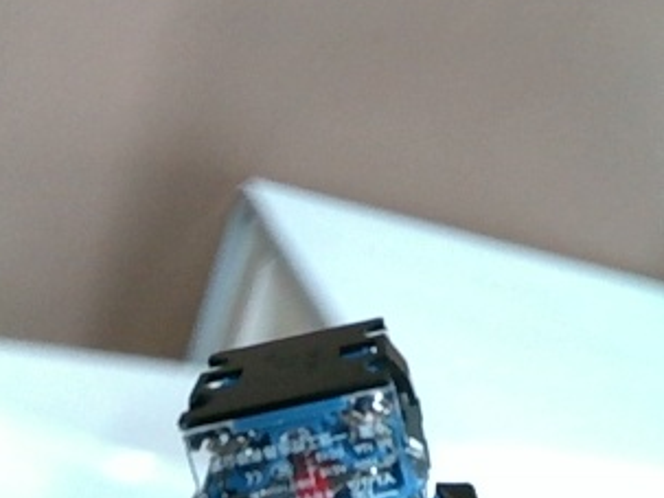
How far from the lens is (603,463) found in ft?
0.888

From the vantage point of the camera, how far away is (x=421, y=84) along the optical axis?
49.0cm

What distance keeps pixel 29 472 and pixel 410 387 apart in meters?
0.153

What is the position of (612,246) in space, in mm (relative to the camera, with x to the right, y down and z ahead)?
(194, -2, 573)

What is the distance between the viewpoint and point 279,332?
377 mm

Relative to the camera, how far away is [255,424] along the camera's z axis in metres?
0.127

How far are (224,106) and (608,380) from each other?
0.247 m

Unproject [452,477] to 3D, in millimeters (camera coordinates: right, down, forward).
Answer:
(36, 67, 252)

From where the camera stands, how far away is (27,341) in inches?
19.15

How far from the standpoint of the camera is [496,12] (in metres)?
0.486

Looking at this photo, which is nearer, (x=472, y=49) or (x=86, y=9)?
(x=86, y=9)

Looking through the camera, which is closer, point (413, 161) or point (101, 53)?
point (101, 53)

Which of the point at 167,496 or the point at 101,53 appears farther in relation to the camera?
the point at 101,53

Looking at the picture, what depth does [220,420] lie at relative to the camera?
0.128 metres

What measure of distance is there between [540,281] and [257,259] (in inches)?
6.51

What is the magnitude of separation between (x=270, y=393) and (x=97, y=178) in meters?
0.355

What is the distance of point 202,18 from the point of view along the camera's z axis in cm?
44.5

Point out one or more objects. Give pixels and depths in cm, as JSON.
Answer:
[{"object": "blue relay", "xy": [307, 492], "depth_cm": 12.8}]
